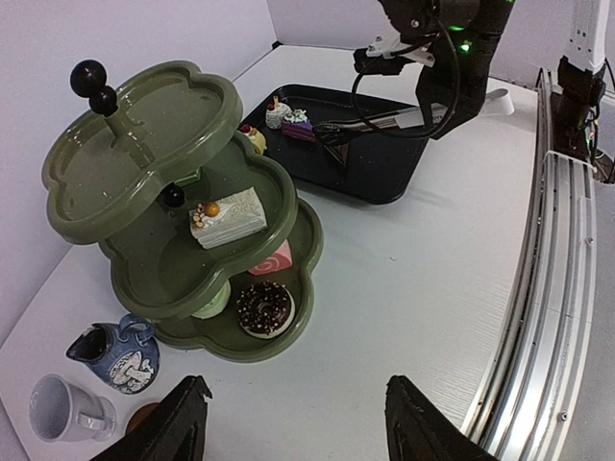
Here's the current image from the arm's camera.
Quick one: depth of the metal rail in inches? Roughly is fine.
12 inches.
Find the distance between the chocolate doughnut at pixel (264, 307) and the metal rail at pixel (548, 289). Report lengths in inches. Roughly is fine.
14 inches.
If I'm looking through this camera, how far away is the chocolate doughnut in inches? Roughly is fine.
15 inches.
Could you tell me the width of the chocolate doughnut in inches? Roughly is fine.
3 inches.
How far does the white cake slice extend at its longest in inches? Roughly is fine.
3 inches.
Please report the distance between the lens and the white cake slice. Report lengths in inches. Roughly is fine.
11 inches.
